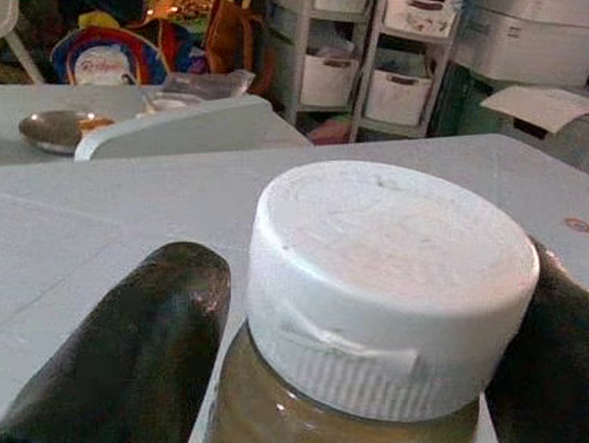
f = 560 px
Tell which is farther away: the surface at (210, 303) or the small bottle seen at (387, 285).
surface at (210, 303)
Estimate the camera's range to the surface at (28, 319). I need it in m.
0.253
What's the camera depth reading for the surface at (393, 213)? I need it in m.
0.077
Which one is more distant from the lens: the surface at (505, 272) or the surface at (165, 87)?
surface at (165, 87)
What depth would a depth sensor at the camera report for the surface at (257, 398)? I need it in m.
0.075
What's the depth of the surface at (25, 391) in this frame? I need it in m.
0.063
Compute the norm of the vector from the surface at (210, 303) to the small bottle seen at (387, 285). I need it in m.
0.032
